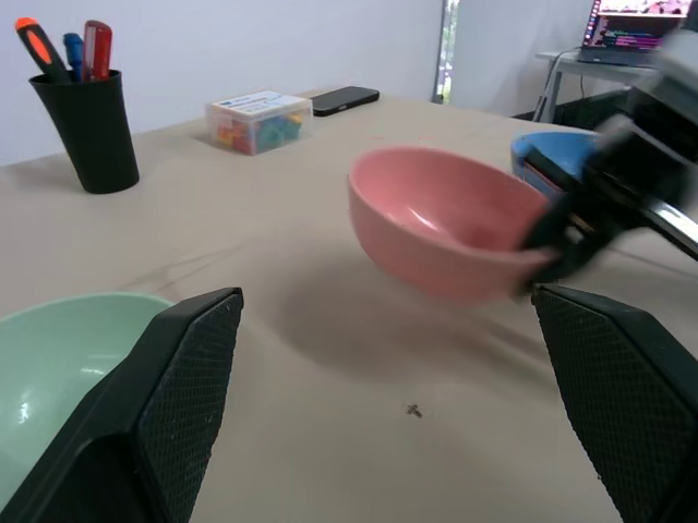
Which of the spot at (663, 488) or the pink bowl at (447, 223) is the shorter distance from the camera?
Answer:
The spot at (663, 488).
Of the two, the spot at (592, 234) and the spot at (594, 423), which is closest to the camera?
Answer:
The spot at (594, 423).
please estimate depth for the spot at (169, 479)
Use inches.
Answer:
2.5 inches.
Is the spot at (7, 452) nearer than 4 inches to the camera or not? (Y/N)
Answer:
N.
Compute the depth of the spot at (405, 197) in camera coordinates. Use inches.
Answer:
12.7 inches.
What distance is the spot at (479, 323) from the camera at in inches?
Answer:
11.9 inches.
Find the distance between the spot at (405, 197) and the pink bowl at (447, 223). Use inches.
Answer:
1.5 inches.
